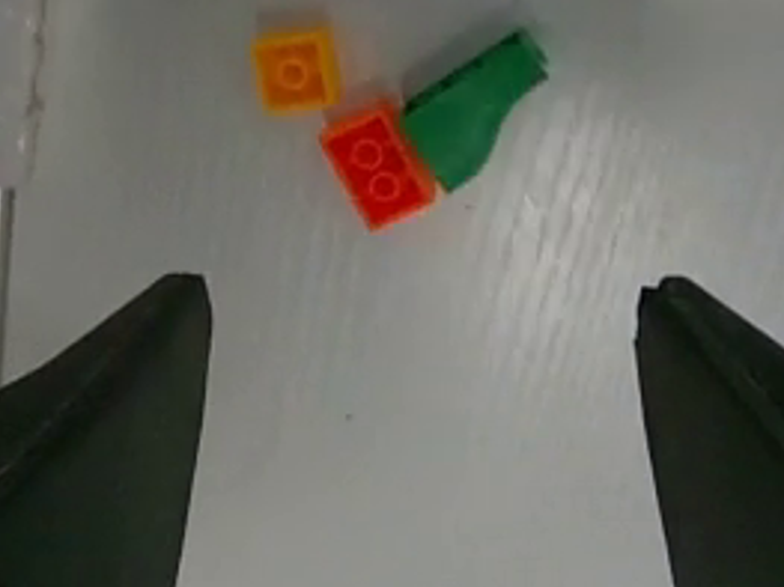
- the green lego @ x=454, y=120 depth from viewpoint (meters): 0.242
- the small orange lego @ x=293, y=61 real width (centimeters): 1.7
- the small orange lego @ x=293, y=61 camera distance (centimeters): 24.5
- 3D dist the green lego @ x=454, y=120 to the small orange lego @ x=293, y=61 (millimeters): 36
